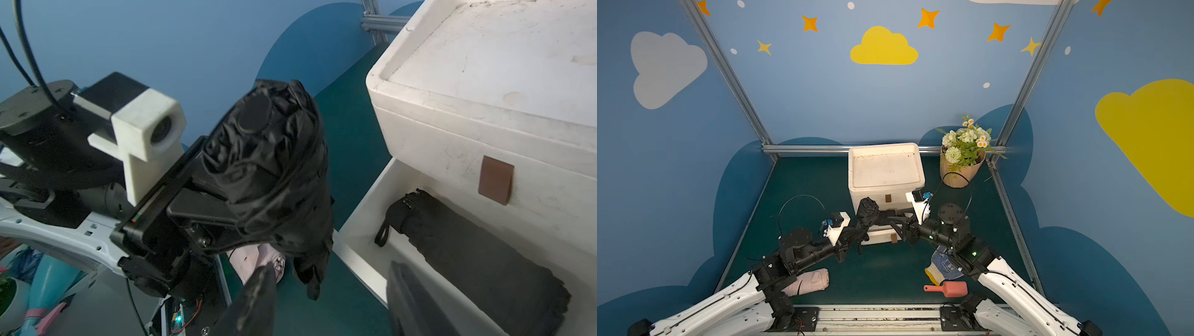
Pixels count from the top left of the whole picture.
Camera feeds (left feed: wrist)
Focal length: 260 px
Could you tell me how far to the left or right the stowed black umbrella at pixel x=474, y=256 is from the fingers?
A: right by 13.6 cm
B: left by 13.6 cm

A

The stowed black umbrella at pixel x=474, y=256 is how far from the camera?
A: 82.9 cm
B: 23.7 cm
C: 44.3 cm

B

